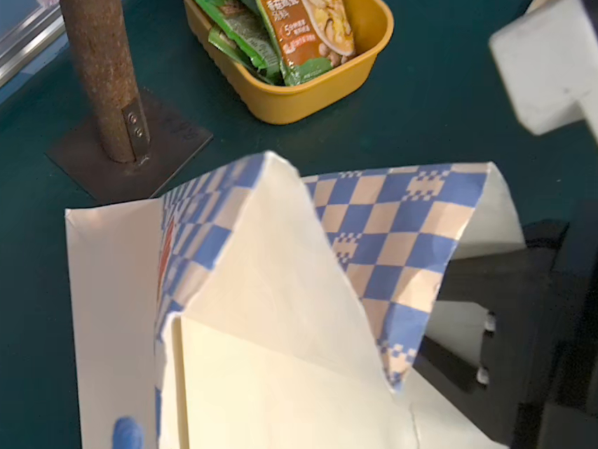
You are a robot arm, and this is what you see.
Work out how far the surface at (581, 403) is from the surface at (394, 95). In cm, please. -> 41.5 cm.
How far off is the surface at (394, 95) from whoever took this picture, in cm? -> 55.4 cm.
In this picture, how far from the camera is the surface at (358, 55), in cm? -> 50.1 cm.
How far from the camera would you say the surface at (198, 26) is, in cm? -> 51.8 cm.
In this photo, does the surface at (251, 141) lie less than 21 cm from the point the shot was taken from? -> No.
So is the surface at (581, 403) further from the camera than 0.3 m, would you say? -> No.
